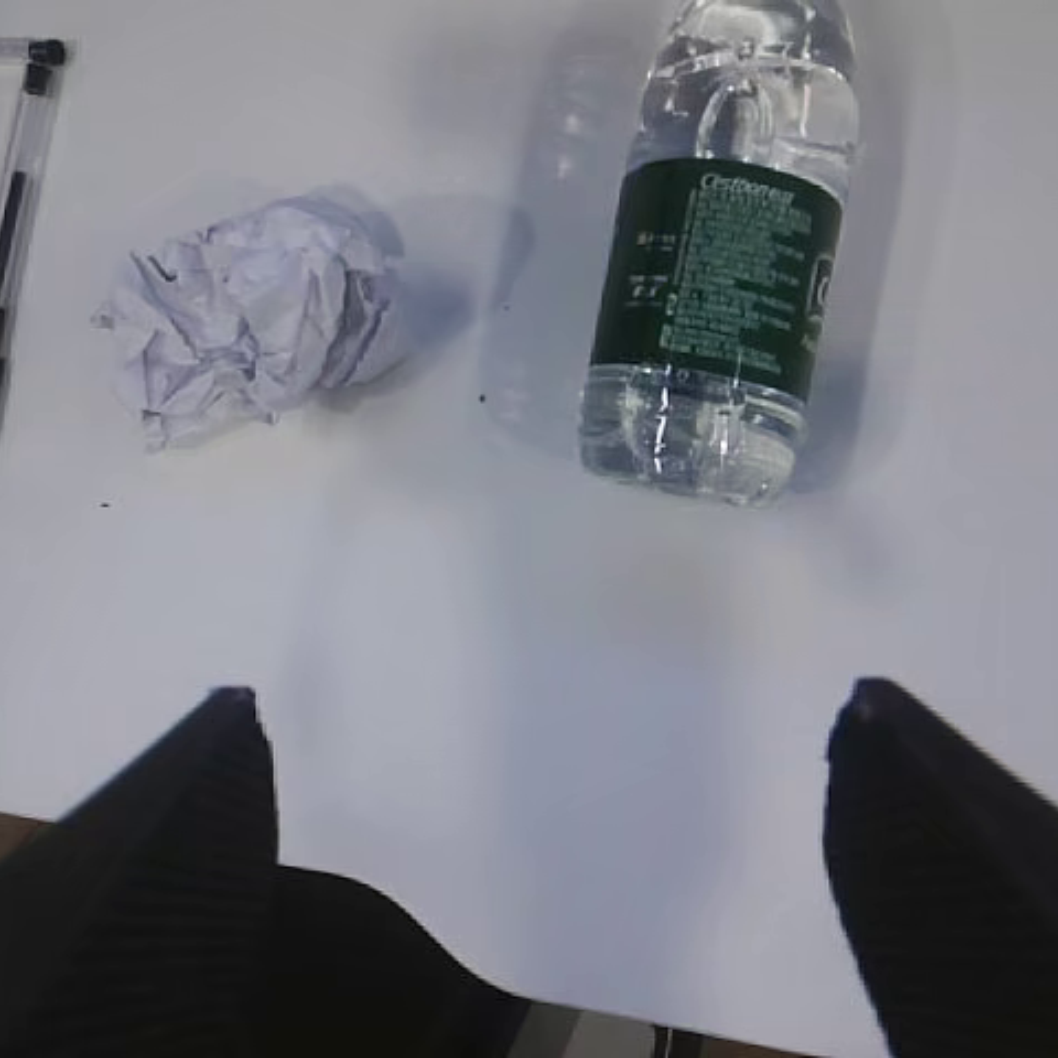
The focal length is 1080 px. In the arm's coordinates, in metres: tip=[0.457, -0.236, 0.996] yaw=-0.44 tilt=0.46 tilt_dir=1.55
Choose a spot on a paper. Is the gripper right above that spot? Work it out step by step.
Paper: at (254, 320)
Where the gripper would land: (664, 567)
Offset right in the image ≈ -0.106 m
Offset up in the image ≈ 0.070 m
Image right, in the arm's axes = (cos(yaw), sin(yaw)) = (cos(-0.44), sin(-0.44)) = (0.905, -0.426)
Image up, in the arm's axes = (-sin(yaw), cos(yaw)) = (0.426, 0.905)
Move = offset right × image right + offset up × image up = -0.106 × (0.905, -0.426) + 0.070 × (0.426, 0.905) = (-0.066, 0.109) m
Target = tip + move = (0.457, -0.236) + (-0.066, 0.109) = (0.391, -0.127) m
Distance to move = √((-0.066)² + 0.109²) = 0.127 m
Lined up (within 0.02 m)? 0.127 ≥ 0.02, so no
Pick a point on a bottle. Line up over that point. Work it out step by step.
Bottle: at (726, 265)
Where the gripper would land: (664, 567)
Offset right in the image ≈ 0.019 m
Offset up in the image ≈ 0.080 m
Image right, in the arm's axes = (cos(yaw), sin(yaw)) = (cos(-0.44), sin(-0.44)) = (0.905, -0.426)
Image up, in the arm's axes = (-sin(yaw), cos(yaw)) = (0.426, 0.905)
Move = offset right × image right + offset up × image up = 0.019 × (0.905, -0.426) + 0.080 × (0.426, 0.905) = (0.051, 0.064) m
Target = tip + move = (0.457, -0.236) + (0.051, 0.064) = (0.508, -0.172) m
Distance to move = √(0.051² + 0.064²) = 0.082 m
Lined up before moving (within 0.02 m)? 0.082 ≥ 0.02, so no
